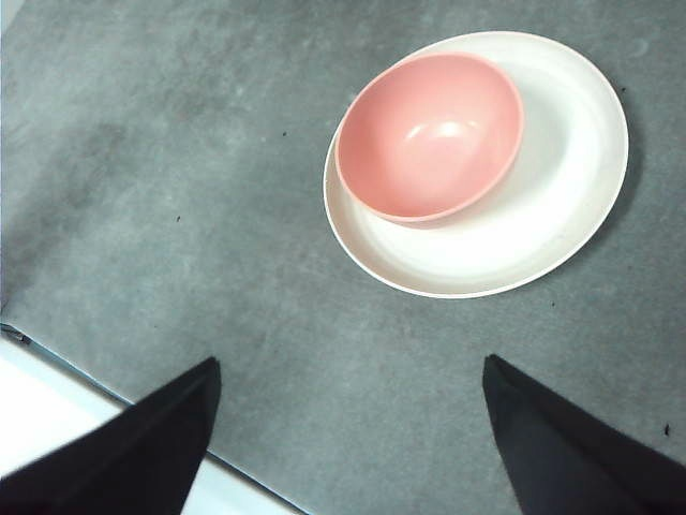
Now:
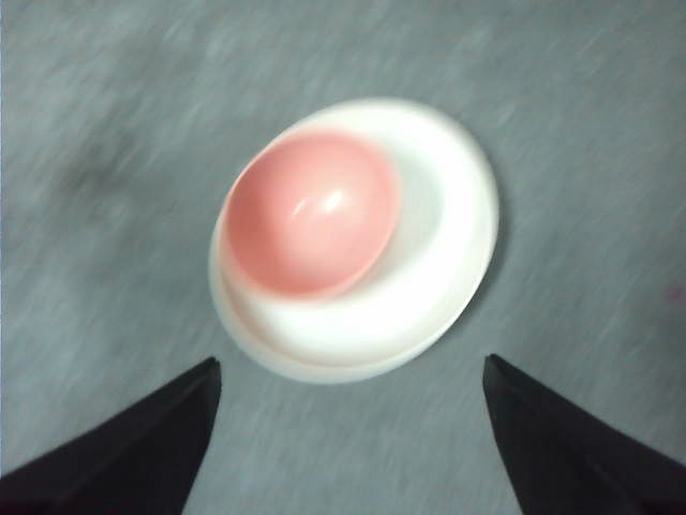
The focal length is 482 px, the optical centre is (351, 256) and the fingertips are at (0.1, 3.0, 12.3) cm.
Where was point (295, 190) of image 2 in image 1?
[411, 114]
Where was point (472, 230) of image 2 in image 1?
[599, 164]
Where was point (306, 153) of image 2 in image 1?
[426, 75]
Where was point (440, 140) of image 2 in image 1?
[568, 69]
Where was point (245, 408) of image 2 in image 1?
[349, 320]
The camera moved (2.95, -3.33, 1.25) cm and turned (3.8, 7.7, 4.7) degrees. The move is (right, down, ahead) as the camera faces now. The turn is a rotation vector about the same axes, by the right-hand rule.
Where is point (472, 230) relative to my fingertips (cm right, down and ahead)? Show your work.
Match in image 1: (599, 164)
Lens distortion: small
With the camera's turn undone = (599, 164) rotated by (-3.8, -7.7, -4.7) degrees = (513, 185)
Disparity in y = 185 − 230 = -45 px
Pixels from centre = 185 − 256 = -71 px
Depth = (focal length × move down − pixels from centre × move ahead) / disparity = (482 × (-3.33) − (-71) × 1.25) / (-45) = (-1605.06 − (-88.75)) / (-45) = -1516.31 / (-45) = 33.7 cm
Right of the camera = (x − centre x) × depth / focal length = (472 − 351) × 33.7 / 482 = 8.5 cm
Down from the camera = (y − centre y) × depth / focal length = (230 − 256) × 33.7 / 482 = -1.8 cm
Offset = (right, down, depth) − fingertips = (8.5, -1.8, 33.7) − (0.1, 3.0, 12.3) = (8.4, -4.8, 21.4) cm
Would closing now pinch that exact spot? no
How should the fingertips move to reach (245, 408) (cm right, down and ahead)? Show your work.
Match in image 1: (349, 320)
Lens distortion: small
With the camera's turn undone = (349, 320) rotated by (-3.8, -7.7, -4.7) degrees = (290, 356)
Disparity in y = 356 − 408 = -52 px
Pixels from centre = 356 − 256 = 100 px
Depth = (focal length × move down − pixels from centre × move ahead) / disparity = (482 × (-3.33) − 100 × 1.25) / (-52) = (-1605.06 − 125) / (-52) = -1730.06 / (-52) = 33.3 cm
Right of the camera = (x − centre x) × depth / focal length = (245 − 351) × 33.3 / 482 = -7.3 cm
Down from the camera = (y − centre y) × depth / focal length = (408 − 256) × 33.3 / 482 = 10.5 cm
Offset = (right, down, depth) − fingertips = (-7.3, 10.5, 33.3) − (0.1, 3.0, 12.3) = (-7.4, 7.5, 21.0) cm
Would closing now pinch that exact spot? no
